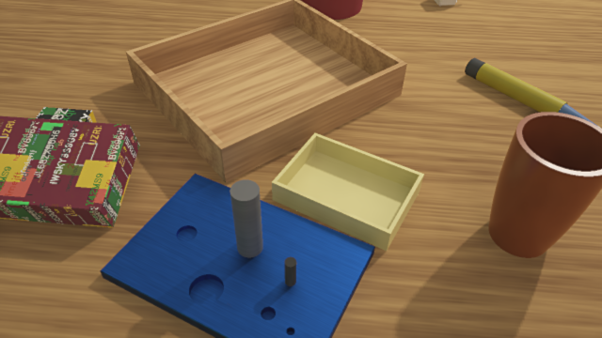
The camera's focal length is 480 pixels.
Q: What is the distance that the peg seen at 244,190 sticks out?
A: 5.7 centimetres
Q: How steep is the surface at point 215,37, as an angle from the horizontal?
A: 90 deg
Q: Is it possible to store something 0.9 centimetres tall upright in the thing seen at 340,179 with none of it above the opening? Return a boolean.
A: true
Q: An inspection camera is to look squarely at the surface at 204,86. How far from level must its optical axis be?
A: 90 deg
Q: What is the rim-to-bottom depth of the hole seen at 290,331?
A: 0.5 centimetres
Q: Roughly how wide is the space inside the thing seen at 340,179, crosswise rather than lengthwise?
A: 6.2 centimetres
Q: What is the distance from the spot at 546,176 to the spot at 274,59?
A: 31.2 centimetres
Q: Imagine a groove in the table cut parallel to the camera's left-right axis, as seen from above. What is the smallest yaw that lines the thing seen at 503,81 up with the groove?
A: 49 deg
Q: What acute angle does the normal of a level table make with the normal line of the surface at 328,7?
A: 86 deg
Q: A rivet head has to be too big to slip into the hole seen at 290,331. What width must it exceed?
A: 0.5 centimetres
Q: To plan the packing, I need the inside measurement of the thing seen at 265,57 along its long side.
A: 19.2 centimetres
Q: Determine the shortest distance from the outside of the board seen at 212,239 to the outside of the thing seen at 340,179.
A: 0.6 centimetres
